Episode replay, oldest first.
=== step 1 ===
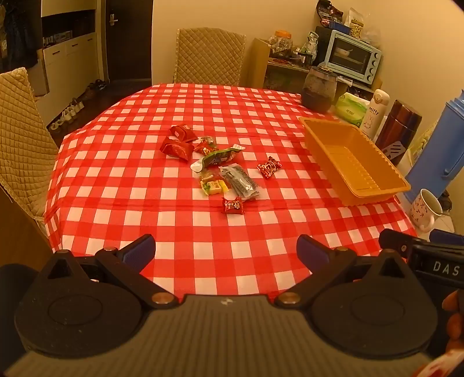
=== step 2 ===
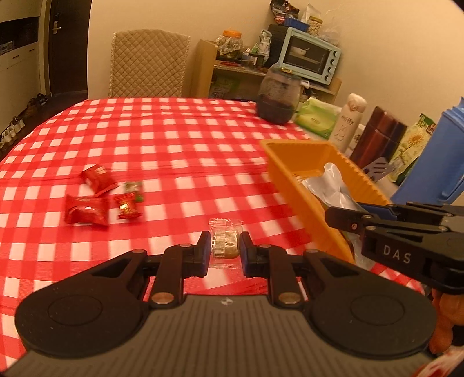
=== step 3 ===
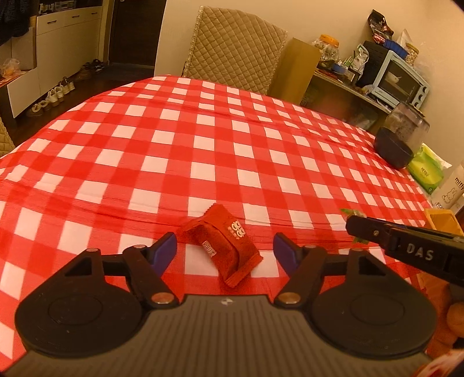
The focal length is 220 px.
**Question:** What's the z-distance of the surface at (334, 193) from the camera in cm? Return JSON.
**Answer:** {"estimate_cm": 28.0}

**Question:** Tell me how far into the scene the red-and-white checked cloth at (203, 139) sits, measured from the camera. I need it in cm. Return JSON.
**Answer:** {"estimate_cm": 28.7}

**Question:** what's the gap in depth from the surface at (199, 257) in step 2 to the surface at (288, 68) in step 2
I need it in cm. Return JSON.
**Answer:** {"estimate_cm": 105.4}

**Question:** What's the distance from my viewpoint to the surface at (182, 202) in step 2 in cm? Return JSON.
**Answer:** {"estimate_cm": 32.3}

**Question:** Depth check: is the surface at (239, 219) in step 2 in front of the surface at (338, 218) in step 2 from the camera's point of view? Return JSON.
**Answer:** {"estimate": false}

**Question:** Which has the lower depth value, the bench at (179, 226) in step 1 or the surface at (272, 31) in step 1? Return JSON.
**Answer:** {"estimate": "bench at (179, 226) in step 1"}

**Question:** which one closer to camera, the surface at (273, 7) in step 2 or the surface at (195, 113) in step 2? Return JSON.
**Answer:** {"estimate": "surface at (195, 113) in step 2"}

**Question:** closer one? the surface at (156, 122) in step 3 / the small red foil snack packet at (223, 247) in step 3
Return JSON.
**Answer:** {"estimate": "small red foil snack packet at (223, 247) in step 3"}

